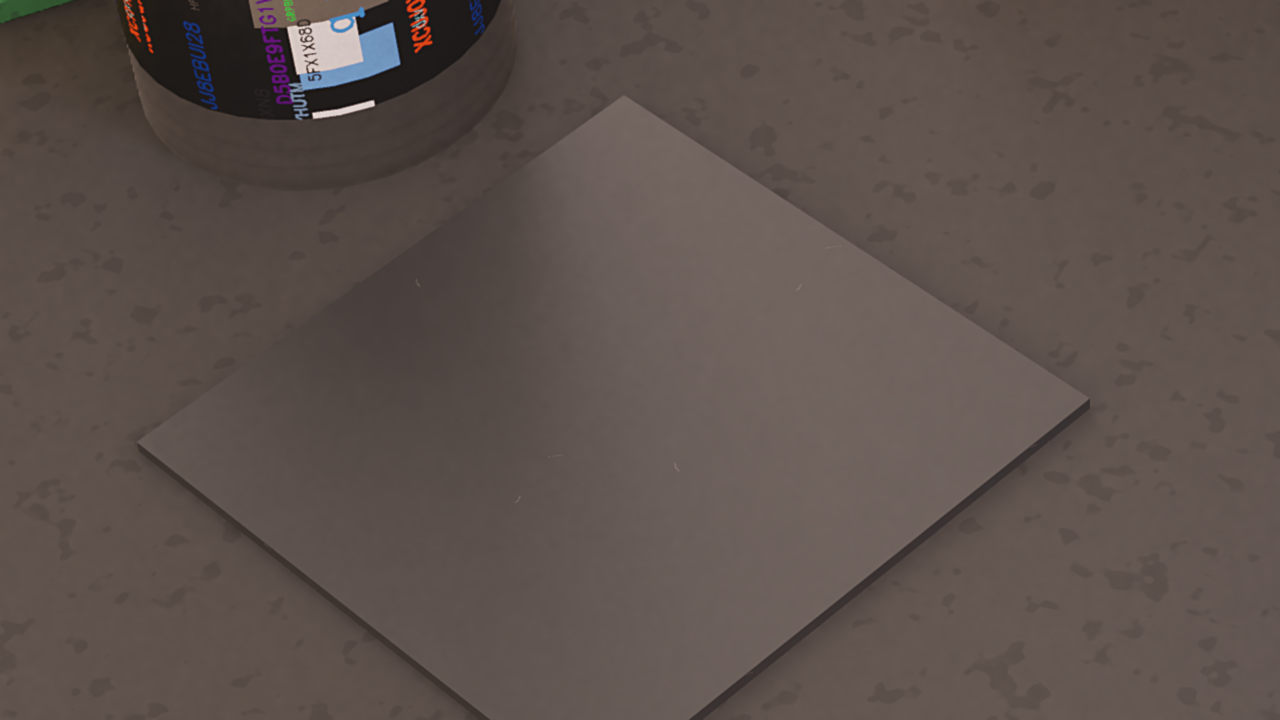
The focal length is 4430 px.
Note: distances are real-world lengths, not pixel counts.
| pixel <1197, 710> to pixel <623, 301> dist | 4.5 inches |
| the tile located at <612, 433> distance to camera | 25.1 inches |
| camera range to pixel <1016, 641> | 23.8 inches |
